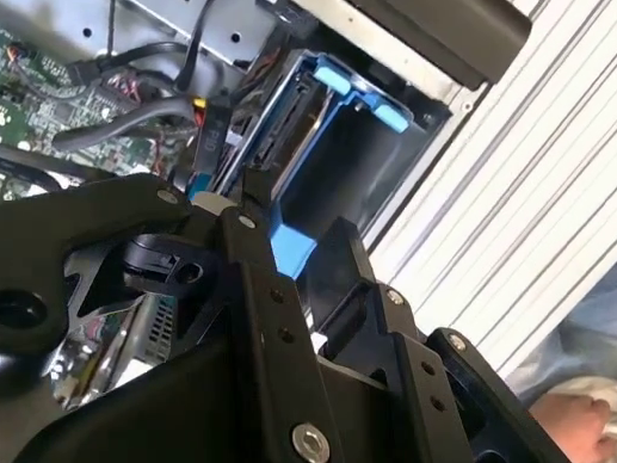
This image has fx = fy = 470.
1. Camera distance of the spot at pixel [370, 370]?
It's about 4.0 inches away.
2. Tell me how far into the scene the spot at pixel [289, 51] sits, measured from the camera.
Maybe 9.7 inches.
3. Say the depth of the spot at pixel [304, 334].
It's about 3.3 inches away.
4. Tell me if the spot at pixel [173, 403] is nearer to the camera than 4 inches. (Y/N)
Y.
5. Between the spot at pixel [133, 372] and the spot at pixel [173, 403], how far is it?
Close to 7.5 inches.
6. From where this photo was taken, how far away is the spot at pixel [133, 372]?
I'd estimate 9.4 inches.
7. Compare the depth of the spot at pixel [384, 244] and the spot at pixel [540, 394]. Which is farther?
My answer is the spot at pixel [540, 394].
